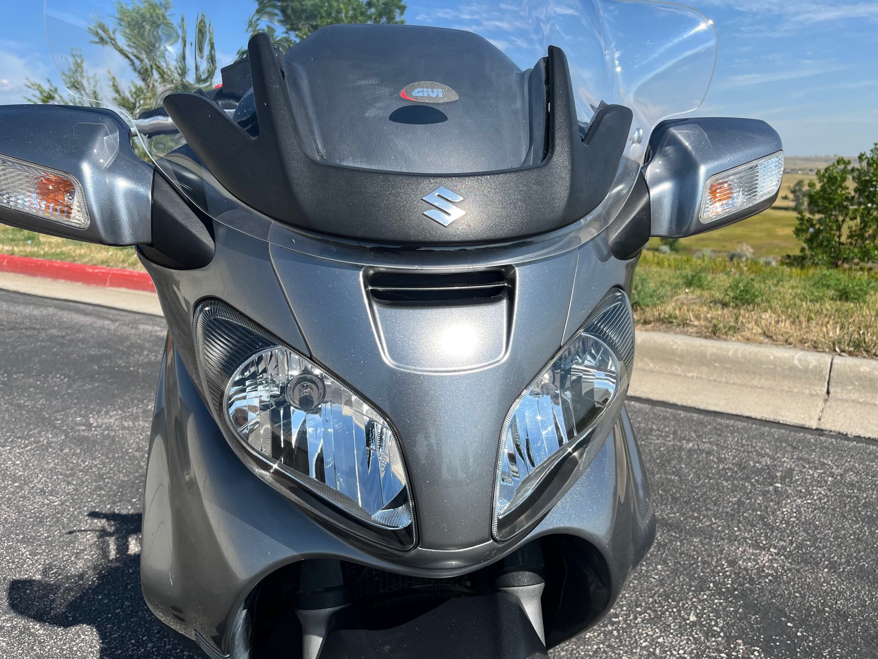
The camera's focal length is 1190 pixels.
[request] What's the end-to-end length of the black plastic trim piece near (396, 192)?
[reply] 389 mm
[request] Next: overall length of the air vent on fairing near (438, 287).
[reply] 133 mm
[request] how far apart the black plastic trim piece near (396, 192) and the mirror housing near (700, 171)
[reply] 398 mm
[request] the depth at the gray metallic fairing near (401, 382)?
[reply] 1050 mm
